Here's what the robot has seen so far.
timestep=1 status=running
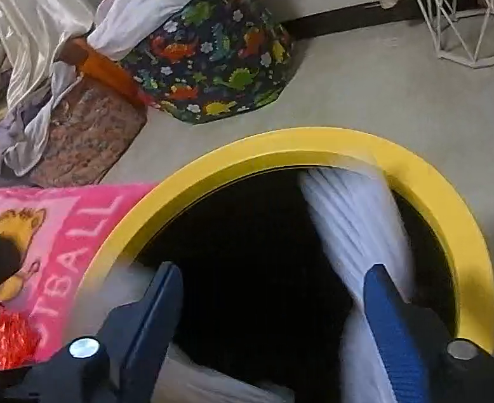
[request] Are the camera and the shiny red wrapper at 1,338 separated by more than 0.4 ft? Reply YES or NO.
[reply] YES
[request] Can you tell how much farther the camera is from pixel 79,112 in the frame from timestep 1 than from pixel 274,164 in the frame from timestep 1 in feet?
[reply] 3.7 ft
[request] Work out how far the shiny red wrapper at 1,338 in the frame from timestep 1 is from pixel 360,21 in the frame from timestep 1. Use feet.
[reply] 4.6 ft
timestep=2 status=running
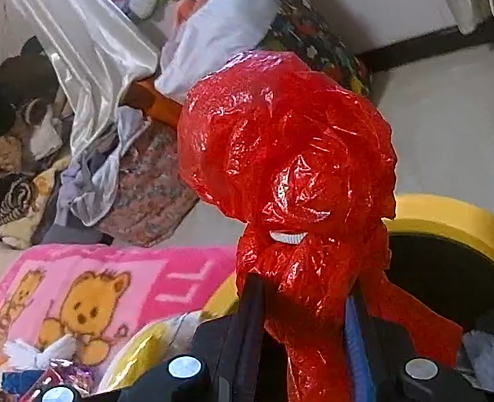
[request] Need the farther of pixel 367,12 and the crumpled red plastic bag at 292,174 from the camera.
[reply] Pixel 367,12
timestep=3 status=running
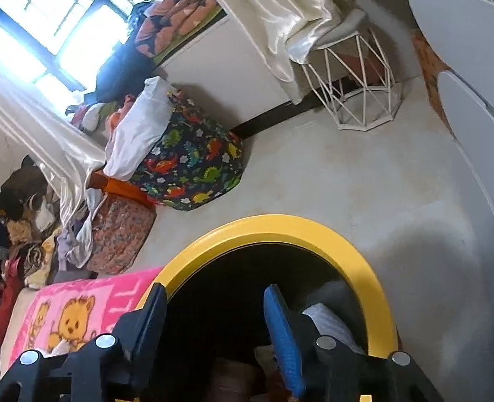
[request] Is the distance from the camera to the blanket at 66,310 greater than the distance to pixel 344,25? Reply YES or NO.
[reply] NO
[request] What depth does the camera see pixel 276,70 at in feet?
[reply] 3.3 ft
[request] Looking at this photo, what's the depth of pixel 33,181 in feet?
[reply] 4.9 ft
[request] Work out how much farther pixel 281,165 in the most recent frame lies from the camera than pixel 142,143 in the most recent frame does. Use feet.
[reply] 0.6 ft
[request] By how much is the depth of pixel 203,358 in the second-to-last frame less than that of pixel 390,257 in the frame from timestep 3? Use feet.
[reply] 1.8 ft
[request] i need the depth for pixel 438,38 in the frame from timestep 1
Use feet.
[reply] 3.3 ft
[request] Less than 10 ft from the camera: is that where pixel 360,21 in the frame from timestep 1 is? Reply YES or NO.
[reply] YES
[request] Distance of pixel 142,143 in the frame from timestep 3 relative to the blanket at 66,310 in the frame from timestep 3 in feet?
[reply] 2.5 ft
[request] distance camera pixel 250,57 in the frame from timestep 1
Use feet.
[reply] 3.8 ft
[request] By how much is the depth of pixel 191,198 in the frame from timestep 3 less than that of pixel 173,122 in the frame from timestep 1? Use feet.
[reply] 0.8 ft
